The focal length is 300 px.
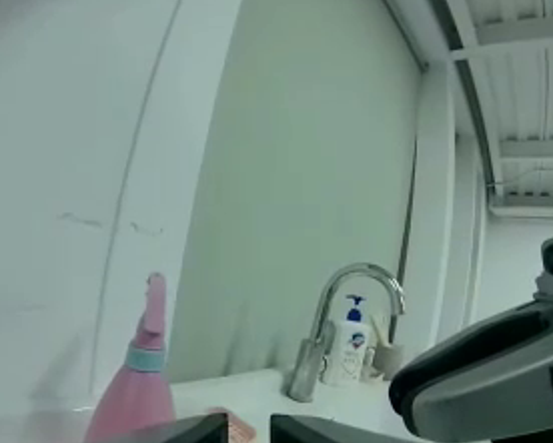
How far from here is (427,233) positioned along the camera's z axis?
178.0 centimetres

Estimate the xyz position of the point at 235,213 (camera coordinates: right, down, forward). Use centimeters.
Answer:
(-8.7, -1.8, 64.5)

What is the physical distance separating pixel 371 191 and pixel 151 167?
106.5cm

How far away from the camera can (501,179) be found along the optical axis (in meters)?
3.869

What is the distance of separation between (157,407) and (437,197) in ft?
6.480

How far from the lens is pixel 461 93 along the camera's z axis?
7.570 ft

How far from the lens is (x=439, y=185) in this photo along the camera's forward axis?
1818mm

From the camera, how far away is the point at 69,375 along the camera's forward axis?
0.256m

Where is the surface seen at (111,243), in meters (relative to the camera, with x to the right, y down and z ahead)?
(-0.182, 0.021, 0.307)

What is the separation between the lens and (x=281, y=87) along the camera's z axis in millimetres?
782

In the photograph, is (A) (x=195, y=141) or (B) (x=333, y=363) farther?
(B) (x=333, y=363)

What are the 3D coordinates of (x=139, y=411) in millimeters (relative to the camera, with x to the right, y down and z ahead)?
(-97, 133, 175)

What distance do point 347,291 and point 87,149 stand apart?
974 mm

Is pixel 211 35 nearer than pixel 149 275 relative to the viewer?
No

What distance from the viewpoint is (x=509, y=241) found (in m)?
3.942

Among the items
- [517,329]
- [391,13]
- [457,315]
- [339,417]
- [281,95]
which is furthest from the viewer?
[457,315]

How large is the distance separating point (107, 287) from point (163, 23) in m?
0.343

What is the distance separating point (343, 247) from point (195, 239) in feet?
2.066

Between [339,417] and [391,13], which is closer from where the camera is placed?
[339,417]

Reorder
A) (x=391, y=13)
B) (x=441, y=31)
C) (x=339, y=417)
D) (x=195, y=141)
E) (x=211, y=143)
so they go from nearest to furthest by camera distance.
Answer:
1. (x=195, y=141)
2. (x=339, y=417)
3. (x=211, y=143)
4. (x=391, y=13)
5. (x=441, y=31)

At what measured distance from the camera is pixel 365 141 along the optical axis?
121.2 cm

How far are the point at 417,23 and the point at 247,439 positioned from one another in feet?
7.386

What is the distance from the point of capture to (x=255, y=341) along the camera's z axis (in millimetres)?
680
